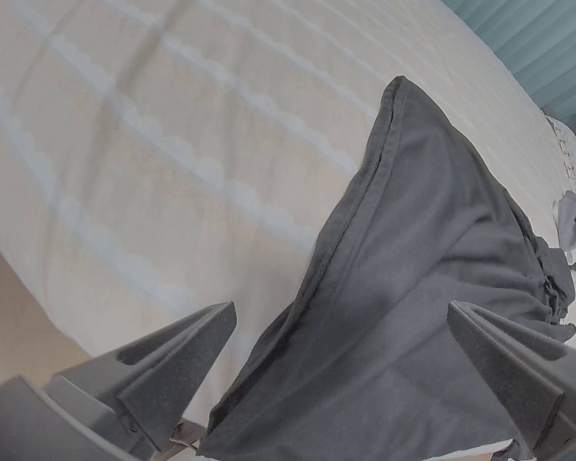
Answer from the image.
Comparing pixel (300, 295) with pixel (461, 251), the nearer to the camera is pixel (300, 295).
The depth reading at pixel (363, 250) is 6.6 inches.
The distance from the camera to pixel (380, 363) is 5.8 inches.
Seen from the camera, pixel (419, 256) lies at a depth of 6.8 inches.
